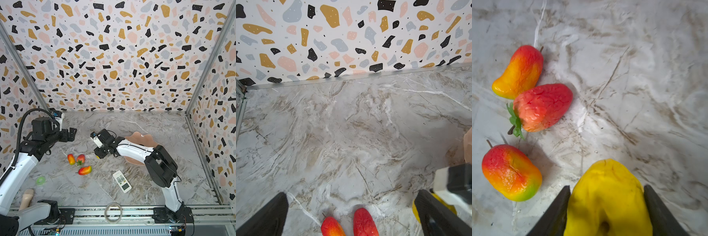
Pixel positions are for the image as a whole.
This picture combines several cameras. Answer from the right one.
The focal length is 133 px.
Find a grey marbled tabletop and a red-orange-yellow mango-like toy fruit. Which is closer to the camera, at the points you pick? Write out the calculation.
Grey marbled tabletop: pixel (686, 102), depth: about 18.2 cm
Red-orange-yellow mango-like toy fruit: pixel (512, 173), depth: about 15.0 cm
Depths: 15.0 < 18.2
Closer: red-orange-yellow mango-like toy fruit
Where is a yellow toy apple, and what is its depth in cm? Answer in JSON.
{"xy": [608, 204], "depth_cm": 7.6}
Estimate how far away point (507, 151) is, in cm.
16.1
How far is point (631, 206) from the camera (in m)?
0.075
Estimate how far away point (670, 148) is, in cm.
17.3
